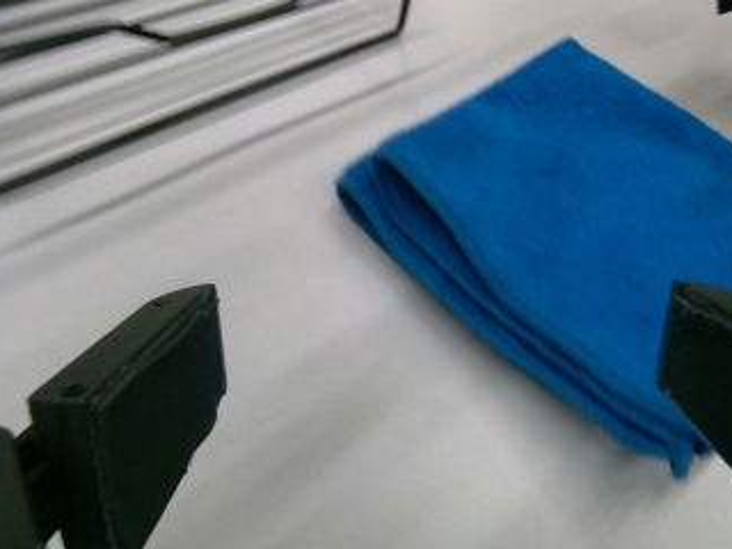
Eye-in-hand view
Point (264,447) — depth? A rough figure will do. 15 cm
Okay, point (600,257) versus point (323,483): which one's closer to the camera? point (323,483)
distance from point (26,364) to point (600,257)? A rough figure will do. 19 cm
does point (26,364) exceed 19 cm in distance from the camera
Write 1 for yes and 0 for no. 0
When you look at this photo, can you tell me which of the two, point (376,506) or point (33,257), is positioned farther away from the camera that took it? point (33,257)
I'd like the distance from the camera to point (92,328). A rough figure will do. 16 cm
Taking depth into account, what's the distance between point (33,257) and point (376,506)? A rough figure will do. 14 cm
